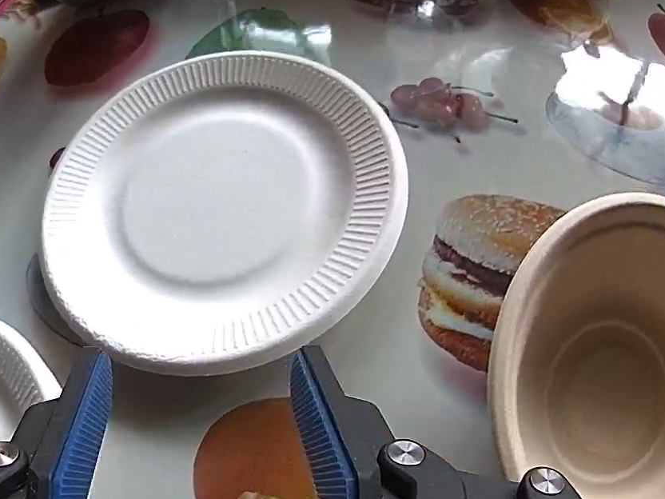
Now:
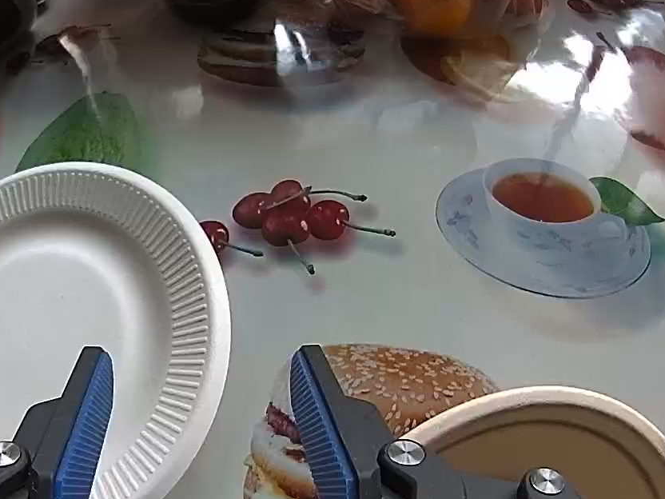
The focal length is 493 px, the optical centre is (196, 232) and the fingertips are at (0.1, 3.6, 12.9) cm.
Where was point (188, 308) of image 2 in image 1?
[370, 160]
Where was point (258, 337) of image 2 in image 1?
[422, 185]
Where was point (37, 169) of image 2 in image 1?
[214, 55]
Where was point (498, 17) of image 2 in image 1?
out of view
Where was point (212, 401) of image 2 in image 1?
[393, 234]
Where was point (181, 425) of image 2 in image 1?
[364, 254]
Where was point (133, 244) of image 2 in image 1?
[315, 114]
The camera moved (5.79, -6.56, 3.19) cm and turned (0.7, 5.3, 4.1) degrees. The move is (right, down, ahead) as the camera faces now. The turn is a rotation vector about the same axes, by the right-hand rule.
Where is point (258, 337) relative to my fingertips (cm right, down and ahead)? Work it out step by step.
In image 1: (422, 185)
Lens distortion: large, but it has little effect on this depth
Without the rotation = (422, 185) rotated by (-0.7, -5.3, -4.1) degrees = (365, 179)
Shift in y = 179 − 337 = -158 px
Pixels from centre = 179 − 232 = -53 px
Depth = (focal length × move down − pixels from centre × move ahead) / shift = (493 × (-6.56) − (-53) × 3.19) / (-158) = (-3234.08 − (-169.07)) / (-158) = -3065.01 / (-158) = 19.4 cm
Right of the camera = (x − centre x) × depth / focal length = (258 − 196) × 19.4 / 493 = 2.4 cm
Down from the camera = (y − centre y) × depth / focal length = (337 − 232) × 19.4 / 493 = 4.1 cm
Offset = (right, down, depth) − fingertips = (2.4, 4.1, 19.4) − (0.1, 3.6, 12.9) = (2.3, 0.5, 6.5) cm
Would the fingertips close on that exact spot? no
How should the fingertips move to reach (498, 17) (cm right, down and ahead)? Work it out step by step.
In image 1: out of view, so can't triangulate
Estimated depth ≈ 20.7 cm
Right of the camera ≈ 16.0 cm
Down from the camera ≈ -11.4 cm
Offset = (right, down, depth) − fingertips = (16.0, -11.4, 20.7) − (0.1, 3.6, 12.9) = (15.9, -15.0, 7.8) cm
Would the fingertips close on that exact spot? no
